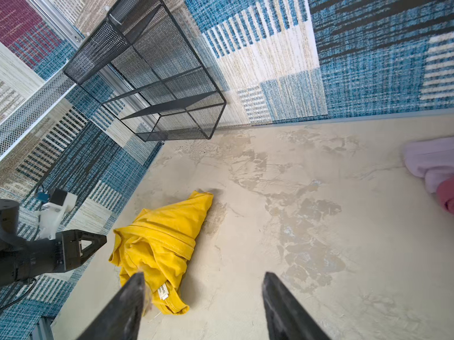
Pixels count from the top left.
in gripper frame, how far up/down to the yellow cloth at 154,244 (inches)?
8.4 in down
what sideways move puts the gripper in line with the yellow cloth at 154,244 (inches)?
3.7 in to the left
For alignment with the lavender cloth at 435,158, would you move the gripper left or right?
right
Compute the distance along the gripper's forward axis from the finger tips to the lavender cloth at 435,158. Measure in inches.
6.9 in
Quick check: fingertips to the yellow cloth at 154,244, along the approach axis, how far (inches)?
9.3 in
